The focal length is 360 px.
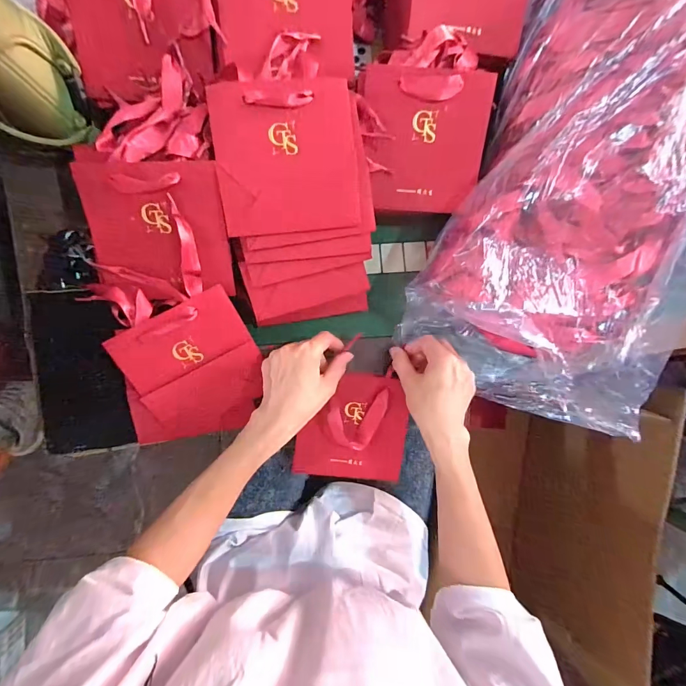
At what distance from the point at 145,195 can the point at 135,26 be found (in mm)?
187

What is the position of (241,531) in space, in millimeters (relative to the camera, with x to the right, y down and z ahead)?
(-136, 252, 470)

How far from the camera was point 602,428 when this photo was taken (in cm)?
46.1

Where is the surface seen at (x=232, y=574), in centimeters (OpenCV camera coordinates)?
(-13.5, 28.0, 42.4)

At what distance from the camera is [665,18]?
1.190 feet

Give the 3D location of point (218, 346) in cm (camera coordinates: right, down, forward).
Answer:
(-14.5, 0.5, 41.4)

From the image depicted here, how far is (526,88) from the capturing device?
431 mm

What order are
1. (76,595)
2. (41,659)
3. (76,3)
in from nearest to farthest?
1. (41,659)
2. (76,595)
3. (76,3)

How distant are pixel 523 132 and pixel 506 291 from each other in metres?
0.18

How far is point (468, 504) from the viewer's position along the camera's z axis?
380mm

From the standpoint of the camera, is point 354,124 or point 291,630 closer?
point 291,630

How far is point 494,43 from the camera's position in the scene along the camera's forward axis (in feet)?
1.47

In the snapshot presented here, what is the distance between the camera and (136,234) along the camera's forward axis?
0.38m

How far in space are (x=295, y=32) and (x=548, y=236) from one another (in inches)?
13.81

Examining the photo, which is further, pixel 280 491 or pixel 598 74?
pixel 280 491

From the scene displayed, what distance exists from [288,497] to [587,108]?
0.58 metres

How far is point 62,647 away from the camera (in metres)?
0.27

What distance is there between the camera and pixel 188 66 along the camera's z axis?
399 millimetres

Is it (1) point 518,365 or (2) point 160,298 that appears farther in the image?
(1) point 518,365

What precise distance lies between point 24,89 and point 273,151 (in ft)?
0.84

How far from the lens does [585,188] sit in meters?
0.38

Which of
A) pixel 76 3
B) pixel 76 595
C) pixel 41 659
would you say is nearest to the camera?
pixel 41 659

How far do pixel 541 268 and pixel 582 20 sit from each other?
0.27 meters
